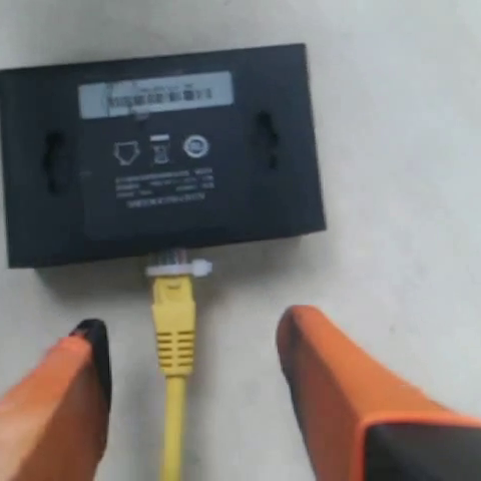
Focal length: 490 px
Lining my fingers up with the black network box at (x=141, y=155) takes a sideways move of 0.6 inches to the left.
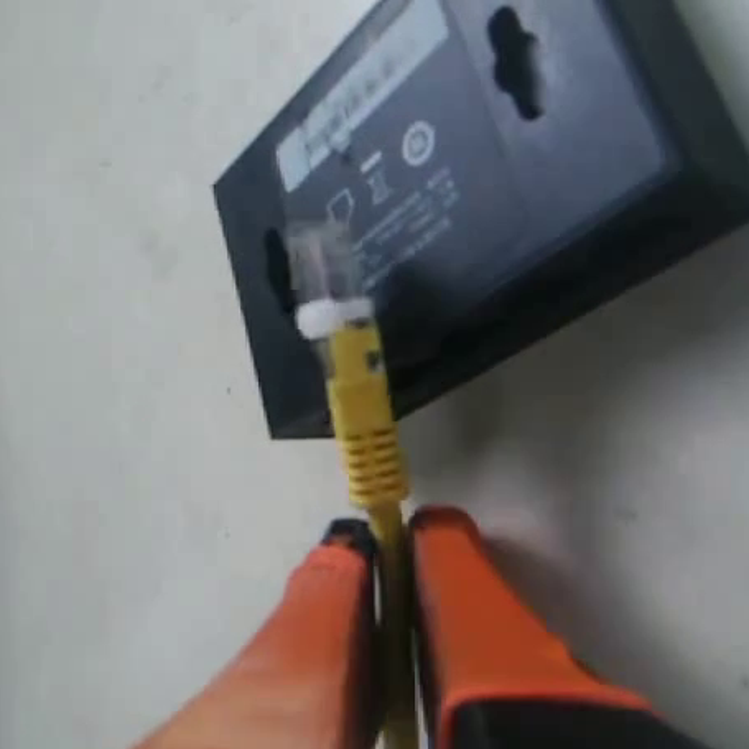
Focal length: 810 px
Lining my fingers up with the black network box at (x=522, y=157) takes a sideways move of 0.6 inches to the right.
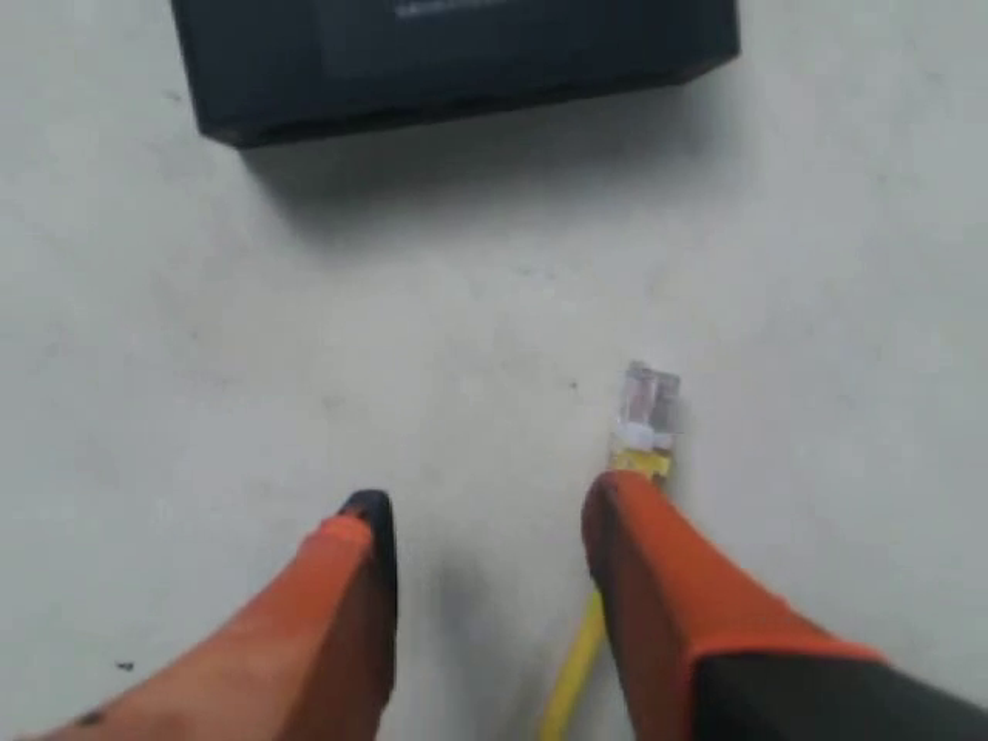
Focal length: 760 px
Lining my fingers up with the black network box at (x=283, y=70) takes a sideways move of 1.3 inches to the left.
